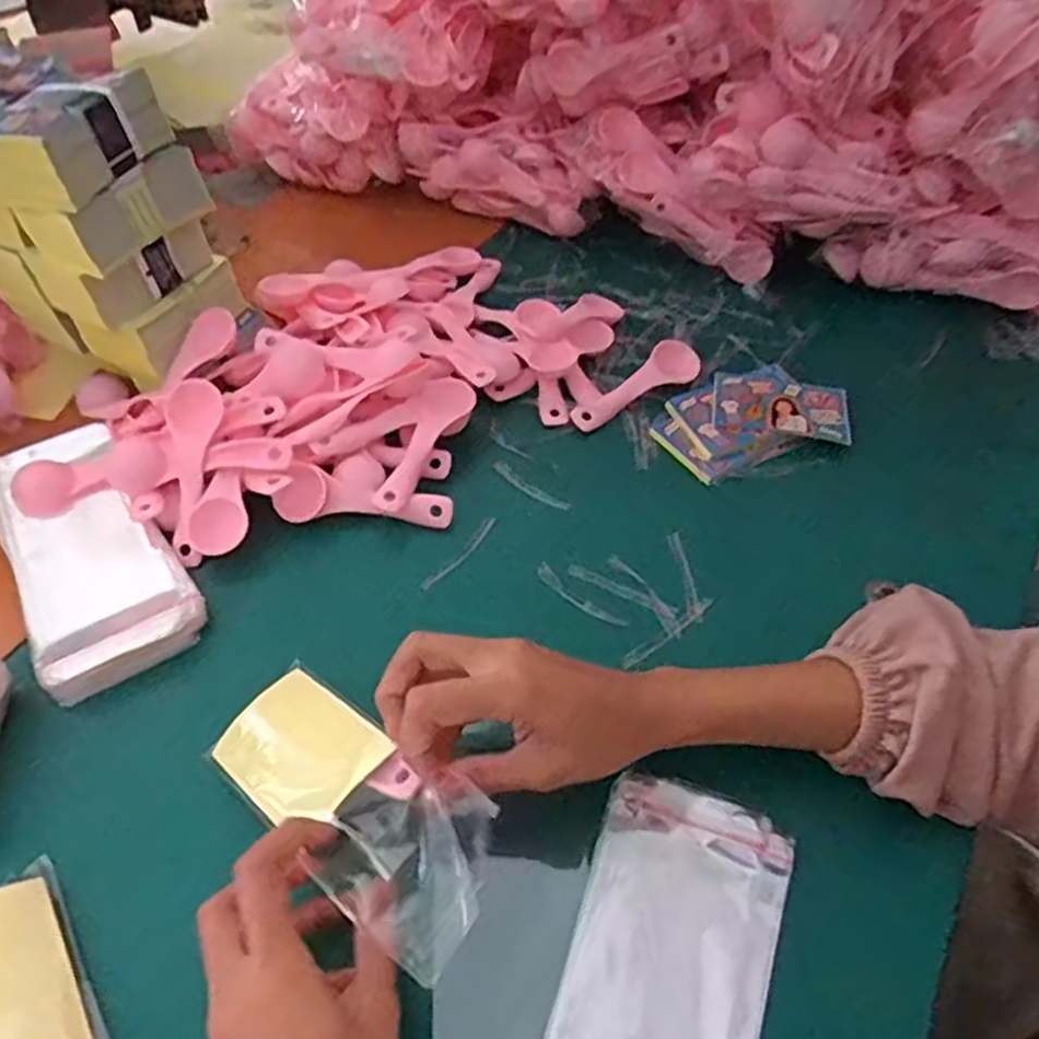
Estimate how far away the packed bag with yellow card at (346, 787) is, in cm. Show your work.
Edges: (250, 702), (479, 915)
Physical size ≈ 13.8 cm
Size in the image = √((479 - 250)² + (915 - 702)²) = 313 px
Focal length ≈ 760 px
Distance = focal length · physical size / size in the image = 760 · 13.8 / 313 = 33.5 cm
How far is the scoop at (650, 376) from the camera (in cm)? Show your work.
Edges: (569, 415), (696, 352)
Physical size ≈ 10.3 cm
Size in the image = √((696 - 569)² + (415 - 352)²) = 142 px
Distance = focal length · physical size / size in the image = 760 · 10.3 / 142 = 55.1 cm
